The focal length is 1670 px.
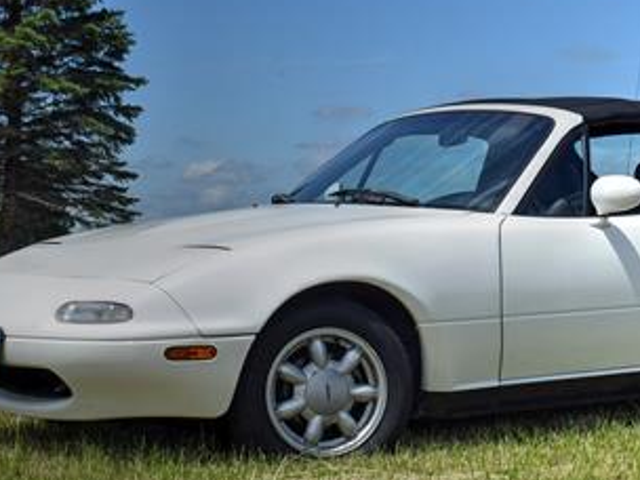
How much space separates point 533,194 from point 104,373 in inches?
83.4

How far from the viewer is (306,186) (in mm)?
8140

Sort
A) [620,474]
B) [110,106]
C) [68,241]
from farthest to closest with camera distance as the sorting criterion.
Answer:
[110,106] > [68,241] > [620,474]

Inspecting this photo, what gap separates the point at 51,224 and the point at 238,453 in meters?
29.0

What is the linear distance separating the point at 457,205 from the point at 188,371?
62.3 inches

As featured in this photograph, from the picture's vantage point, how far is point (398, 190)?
7.63 m

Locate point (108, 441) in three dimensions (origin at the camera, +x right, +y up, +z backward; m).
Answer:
(-0.91, -0.87, -7.30)

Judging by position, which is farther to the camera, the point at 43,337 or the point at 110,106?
the point at 110,106

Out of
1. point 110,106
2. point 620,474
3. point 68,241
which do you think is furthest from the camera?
point 110,106

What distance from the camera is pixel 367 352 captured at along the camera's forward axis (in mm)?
6815

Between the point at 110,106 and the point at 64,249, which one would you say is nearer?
the point at 64,249

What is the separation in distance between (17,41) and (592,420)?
27.8 metres

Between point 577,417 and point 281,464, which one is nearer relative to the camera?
point 281,464

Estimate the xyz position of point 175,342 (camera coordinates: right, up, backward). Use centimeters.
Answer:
(-55, -39, -649)

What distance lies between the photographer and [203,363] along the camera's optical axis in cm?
651

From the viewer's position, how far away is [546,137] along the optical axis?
24.9 feet

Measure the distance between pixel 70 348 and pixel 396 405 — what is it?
133cm

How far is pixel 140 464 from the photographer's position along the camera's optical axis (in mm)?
6614

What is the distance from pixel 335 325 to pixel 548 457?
1.04m

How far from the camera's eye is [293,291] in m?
6.64

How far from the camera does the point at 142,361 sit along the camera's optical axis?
6.50 m

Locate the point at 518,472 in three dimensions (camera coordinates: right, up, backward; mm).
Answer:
(776, -908, -6499)

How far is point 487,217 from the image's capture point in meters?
7.25
